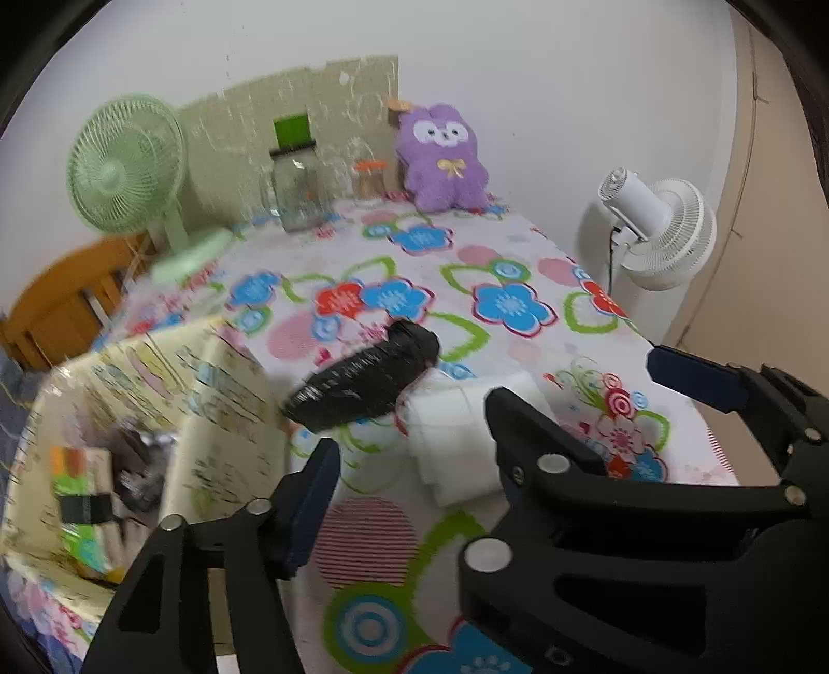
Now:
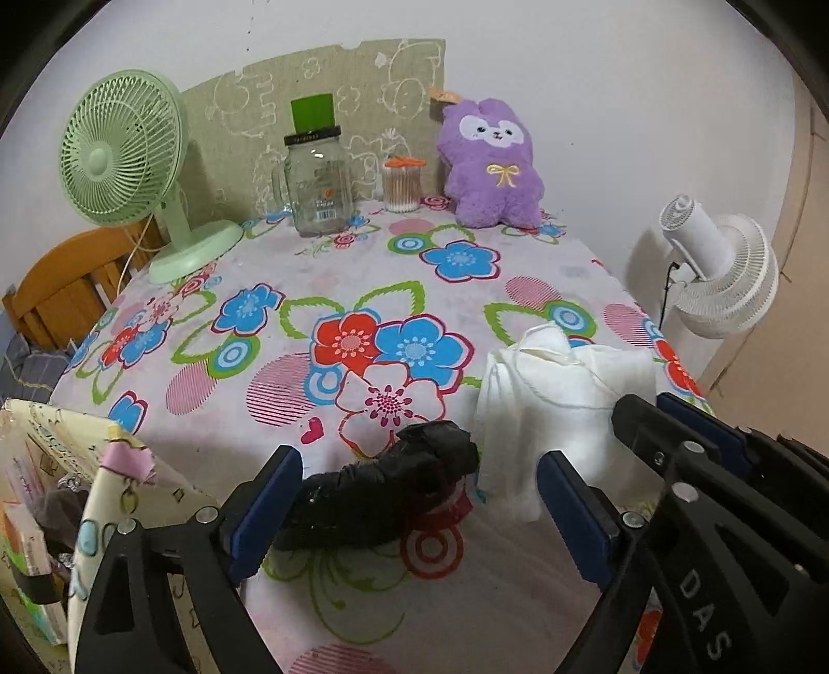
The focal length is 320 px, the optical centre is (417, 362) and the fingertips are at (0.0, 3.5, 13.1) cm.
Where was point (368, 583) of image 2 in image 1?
[374, 447]
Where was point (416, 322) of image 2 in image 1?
[391, 283]
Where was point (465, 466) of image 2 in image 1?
[430, 348]
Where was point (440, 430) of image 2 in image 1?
[416, 328]
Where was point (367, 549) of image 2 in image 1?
[370, 422]
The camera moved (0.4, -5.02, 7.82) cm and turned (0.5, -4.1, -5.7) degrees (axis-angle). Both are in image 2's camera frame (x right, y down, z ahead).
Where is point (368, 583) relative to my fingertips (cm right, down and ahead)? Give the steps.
Same point in image 1: (374, 447)
Lens distortion: too large to triangulate
Depth by eye ≈ 12.2 cm
Right of the camera ≈ -2.3 cm
Down from the camera ≈ 10.3 cm
Offset = (right, down, depth) - fingertips = (-2.3, 10.3, 12.2) - (0.0, 3.5, 13.1) = (-2.3, 6.8, -0.9) cm
Between the fingers? no
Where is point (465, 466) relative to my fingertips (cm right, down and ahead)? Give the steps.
Same point in image 1: (430, 348)
Lens distortion: small
With the camera's turn undone = (430, 348) rotated by (-0.5, 4.1, 5.7) degrees = (454, 353)
Shift in y = 353 - 466 = -113 px
Pixels from centre = 353 - 362 = -9 px
Depth = (focal length · move down - pixels from centre · move ahead) / shift = (320 · (-5.02) - (-9) · 7.82) / (-113) = (-1606.4 - (-70.38)) / (-113) = -1536.02 / (-113) = 13.6 cm
Right of the camera ≈ 2.1 cm
Down from the camera ≈ 4.7 cm
Offset = (right, down, depth) - fingertips = (2.1, 4.7, 13.6) - (0.0, 3.5, 13.1) = (2.1, 1.2, 0.5) cm
Between the fingers? maybe
